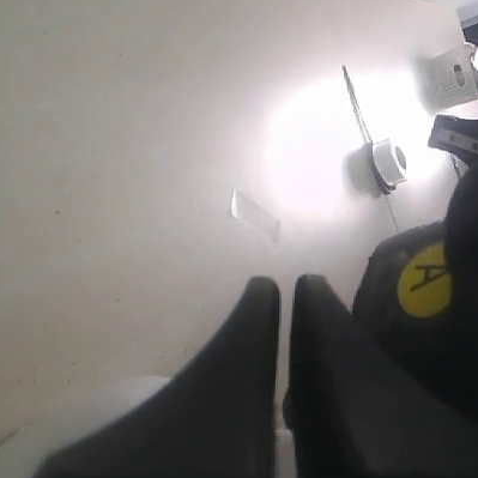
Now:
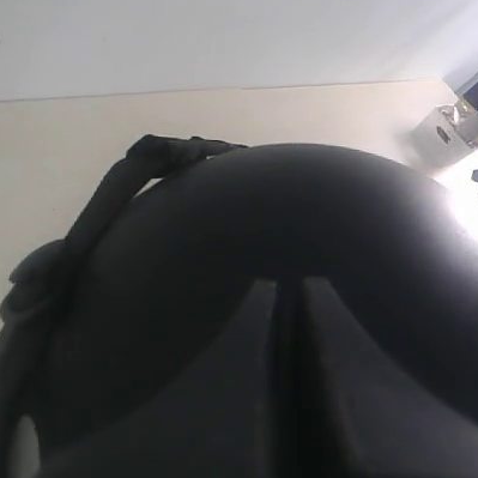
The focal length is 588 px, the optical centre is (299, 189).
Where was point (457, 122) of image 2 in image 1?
[476, 68]
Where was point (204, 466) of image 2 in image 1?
on the gripper
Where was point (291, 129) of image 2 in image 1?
[340, 26]
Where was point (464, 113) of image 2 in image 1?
out of view
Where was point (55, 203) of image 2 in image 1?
[118, 47]
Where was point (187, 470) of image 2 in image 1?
on the gripper
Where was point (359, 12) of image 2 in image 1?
out of view
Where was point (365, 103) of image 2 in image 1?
[400, 16]
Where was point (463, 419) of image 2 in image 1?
on the gripper
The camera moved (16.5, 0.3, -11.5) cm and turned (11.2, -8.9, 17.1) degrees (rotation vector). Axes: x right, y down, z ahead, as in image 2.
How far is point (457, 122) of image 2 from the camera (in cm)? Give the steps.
Match in image 1: (476, 68)
Lens distortion: small
Corrected for the turn = (476, 68) rotated by (-11.2, 8.9, -17.1) degrees = (545, 118)
Parallax in x = 545 − 457 = 88 px
Pixels from centre = 545 − 299 = 246 px
Depth = (focal length × move right − pixels from centre × move ahead) / parallax = (588 × 16.5 − 246 × (-11.5)) / 88 = (9702 − (-2829)) / 88 = 12531 / 88 = 142.4 cm
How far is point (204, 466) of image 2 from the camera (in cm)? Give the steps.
Match in image 1: it moves with the camera, so can't triangulate
Depth by eye ≈ 5.4 cm
